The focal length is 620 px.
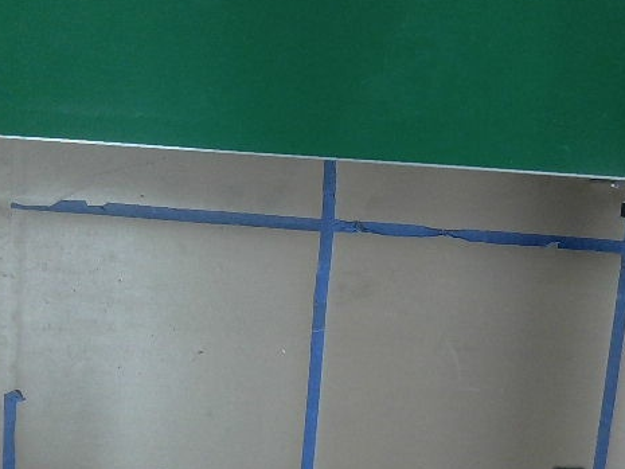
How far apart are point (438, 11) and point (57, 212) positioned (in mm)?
328

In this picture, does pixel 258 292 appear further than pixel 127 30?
Yes

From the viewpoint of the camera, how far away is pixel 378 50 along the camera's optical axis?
1.356 ft

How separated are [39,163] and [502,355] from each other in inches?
15.91

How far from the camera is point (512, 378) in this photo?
50.6 cm

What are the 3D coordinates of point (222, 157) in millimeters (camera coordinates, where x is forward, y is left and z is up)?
(496, 71, 61)

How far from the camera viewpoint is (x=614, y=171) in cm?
41.7

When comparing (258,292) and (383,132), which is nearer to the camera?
(383,132)

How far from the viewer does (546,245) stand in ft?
1.630

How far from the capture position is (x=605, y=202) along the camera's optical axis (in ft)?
1.617

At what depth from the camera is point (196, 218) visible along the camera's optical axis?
1.641 feet

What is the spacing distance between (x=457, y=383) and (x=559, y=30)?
0.277 metres

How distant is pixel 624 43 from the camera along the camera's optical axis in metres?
0.411

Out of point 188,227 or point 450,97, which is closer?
point 450,97

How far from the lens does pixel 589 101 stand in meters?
0.414

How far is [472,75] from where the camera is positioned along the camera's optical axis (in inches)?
16.28

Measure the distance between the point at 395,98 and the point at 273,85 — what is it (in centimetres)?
8.1

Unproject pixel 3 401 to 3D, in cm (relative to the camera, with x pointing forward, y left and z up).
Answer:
(51.6, 25.9, -14.0)

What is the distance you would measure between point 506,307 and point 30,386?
0.398 m

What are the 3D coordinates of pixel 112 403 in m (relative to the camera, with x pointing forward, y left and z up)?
(0.514, 0.167, -0.142)

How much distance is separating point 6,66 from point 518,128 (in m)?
0.343
